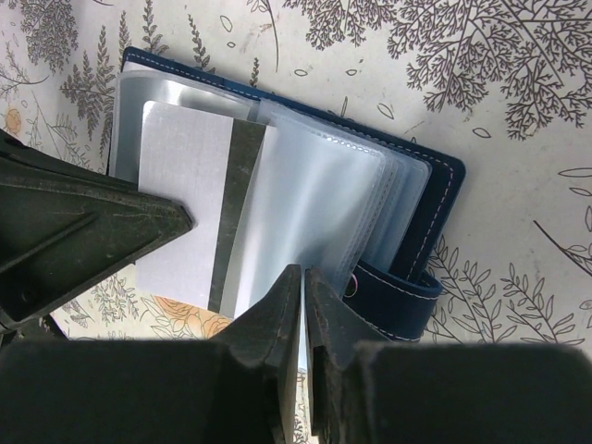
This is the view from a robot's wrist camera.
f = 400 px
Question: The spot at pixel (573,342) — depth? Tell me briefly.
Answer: Approximately 120mm.

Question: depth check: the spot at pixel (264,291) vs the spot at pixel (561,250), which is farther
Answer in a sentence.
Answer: The spot at pixel (264,291) sits farther back.

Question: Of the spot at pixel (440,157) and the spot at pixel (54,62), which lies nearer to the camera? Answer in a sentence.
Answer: The spot at pixel (440,157) is closer.

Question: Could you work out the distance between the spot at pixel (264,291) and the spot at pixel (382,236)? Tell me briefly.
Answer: ~55mm

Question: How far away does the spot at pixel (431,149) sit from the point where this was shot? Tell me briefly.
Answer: 133mm or so.

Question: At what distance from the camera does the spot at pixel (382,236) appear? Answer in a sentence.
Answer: That's 137mm.

